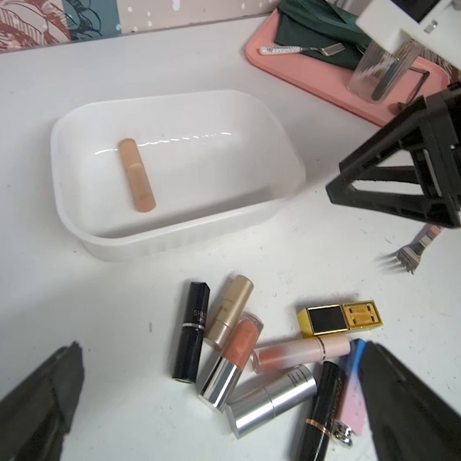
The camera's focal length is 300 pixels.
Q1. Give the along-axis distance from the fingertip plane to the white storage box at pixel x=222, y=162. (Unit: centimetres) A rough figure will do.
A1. ~30 cm.

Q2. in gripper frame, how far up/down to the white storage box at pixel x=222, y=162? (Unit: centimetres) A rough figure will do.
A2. Down 6 cm.

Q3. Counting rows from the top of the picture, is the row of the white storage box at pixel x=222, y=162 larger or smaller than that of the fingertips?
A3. Smaller.

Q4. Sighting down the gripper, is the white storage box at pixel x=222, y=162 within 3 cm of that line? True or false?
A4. False.

